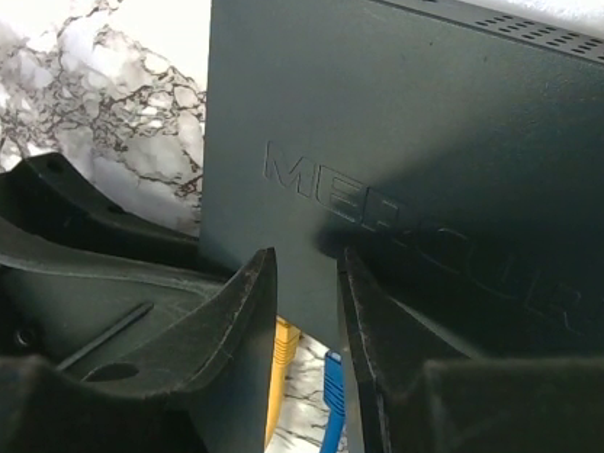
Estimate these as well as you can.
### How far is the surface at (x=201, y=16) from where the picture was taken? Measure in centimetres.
18.8

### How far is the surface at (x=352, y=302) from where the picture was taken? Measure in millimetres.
108

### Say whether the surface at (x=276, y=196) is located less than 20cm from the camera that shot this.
yes

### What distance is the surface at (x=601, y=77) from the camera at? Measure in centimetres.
9.6

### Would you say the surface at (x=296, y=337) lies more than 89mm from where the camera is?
yes

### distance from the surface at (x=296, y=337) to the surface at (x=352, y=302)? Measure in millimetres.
106

